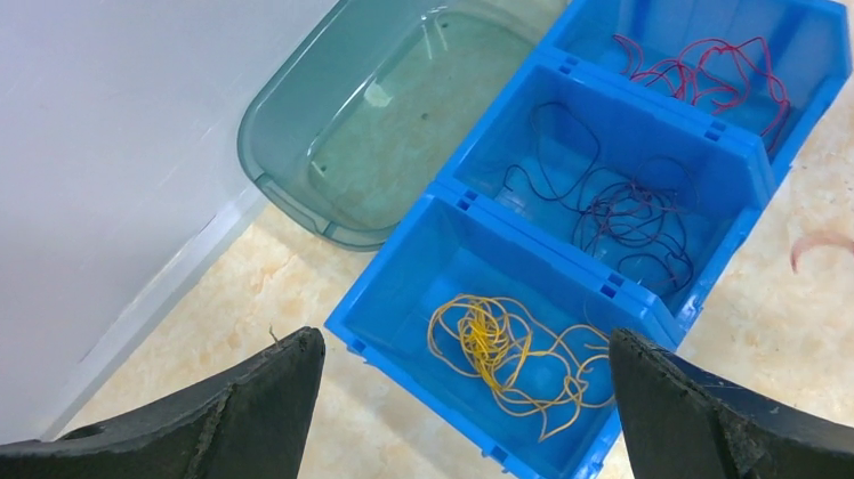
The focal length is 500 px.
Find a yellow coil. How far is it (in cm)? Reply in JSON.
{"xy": [497, 348], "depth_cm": 46.0}
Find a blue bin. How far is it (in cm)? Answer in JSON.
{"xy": [453, 253], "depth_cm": 50.6}
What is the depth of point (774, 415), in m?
0.082
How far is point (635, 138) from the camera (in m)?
0.440
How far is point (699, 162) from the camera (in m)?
0.412
